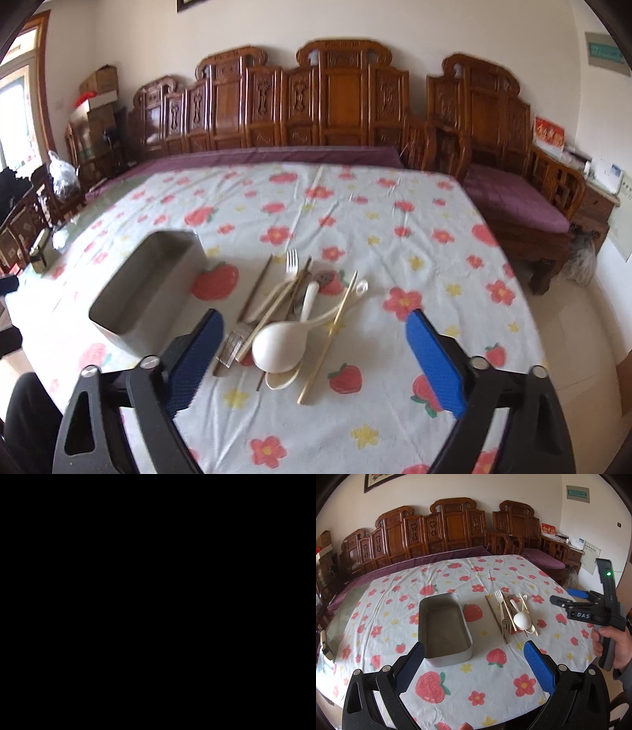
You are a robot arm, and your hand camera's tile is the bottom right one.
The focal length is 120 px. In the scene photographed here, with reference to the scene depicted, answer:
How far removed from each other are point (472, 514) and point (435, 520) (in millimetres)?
414

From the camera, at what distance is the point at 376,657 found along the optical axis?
0.822 ft

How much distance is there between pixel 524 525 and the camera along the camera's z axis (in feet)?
4.18

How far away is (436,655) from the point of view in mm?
276

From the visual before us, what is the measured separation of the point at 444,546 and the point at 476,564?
2.534 feet

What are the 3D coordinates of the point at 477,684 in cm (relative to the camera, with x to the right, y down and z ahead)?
(0.8, 17.9, 22.1)

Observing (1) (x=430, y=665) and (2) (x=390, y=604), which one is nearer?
(1) (x=430, y=665)

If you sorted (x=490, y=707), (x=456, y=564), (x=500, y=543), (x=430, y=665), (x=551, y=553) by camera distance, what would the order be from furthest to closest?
(x=551, y=553) → (x=500, y=543) → (x=456, y=564) → (x=430, y=665) → (x=490, y=707)

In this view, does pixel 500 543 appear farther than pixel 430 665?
Yes

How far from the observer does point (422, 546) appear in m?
1.18

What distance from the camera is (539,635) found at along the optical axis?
31.3cm

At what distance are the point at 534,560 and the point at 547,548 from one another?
2.024 ft

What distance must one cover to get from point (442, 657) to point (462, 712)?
128mm

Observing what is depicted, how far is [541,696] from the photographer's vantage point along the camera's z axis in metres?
0.18

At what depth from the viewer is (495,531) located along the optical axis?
3.509 feet

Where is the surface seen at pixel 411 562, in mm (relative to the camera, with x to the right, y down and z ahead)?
(-638, -412, 1088)

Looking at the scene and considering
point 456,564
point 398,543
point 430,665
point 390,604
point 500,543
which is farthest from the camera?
point 398,543

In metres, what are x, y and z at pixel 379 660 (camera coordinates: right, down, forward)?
(-0.276, 0.166, 0.244)

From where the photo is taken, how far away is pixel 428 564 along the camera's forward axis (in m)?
0.71

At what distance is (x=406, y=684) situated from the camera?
2.61 inches

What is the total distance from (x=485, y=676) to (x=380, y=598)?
57.3 centimetres

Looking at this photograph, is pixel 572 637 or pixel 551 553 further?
pixel 551 553

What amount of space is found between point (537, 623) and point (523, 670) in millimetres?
168
